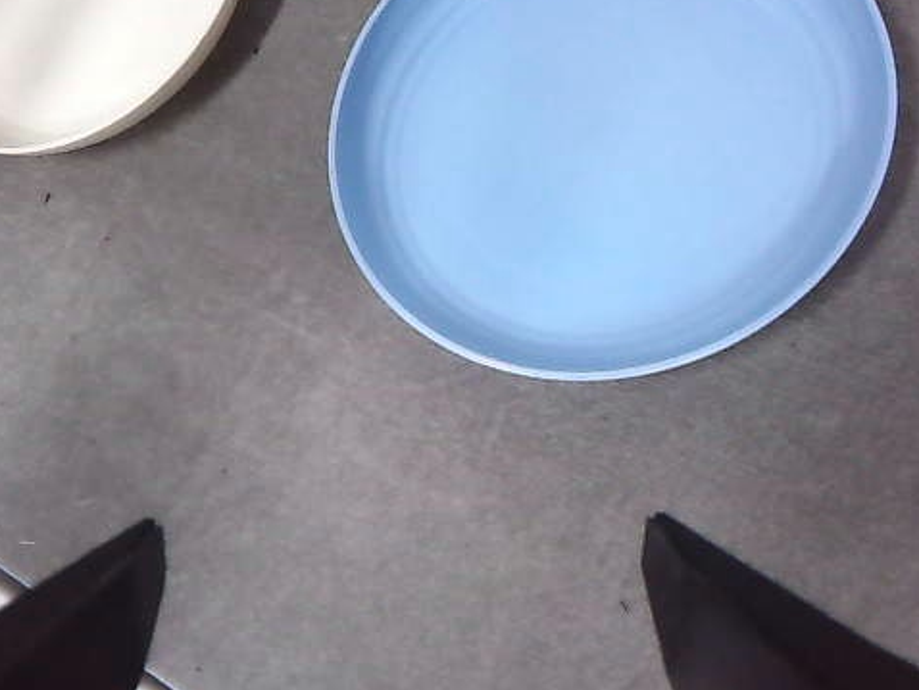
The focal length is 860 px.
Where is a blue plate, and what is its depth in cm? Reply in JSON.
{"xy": [616, 108], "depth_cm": 33.4}
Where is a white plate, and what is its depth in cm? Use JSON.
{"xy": [62, 2], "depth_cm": 43.5}
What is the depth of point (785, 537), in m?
0.282
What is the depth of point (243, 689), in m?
0.323
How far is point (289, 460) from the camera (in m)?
0.341
